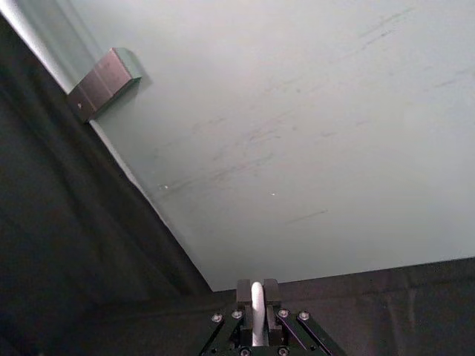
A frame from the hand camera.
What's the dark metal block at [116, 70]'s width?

approx. 95 millimeters

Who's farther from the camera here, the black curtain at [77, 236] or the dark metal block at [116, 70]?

the black curtain

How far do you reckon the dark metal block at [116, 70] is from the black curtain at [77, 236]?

approx. 490 millimeters

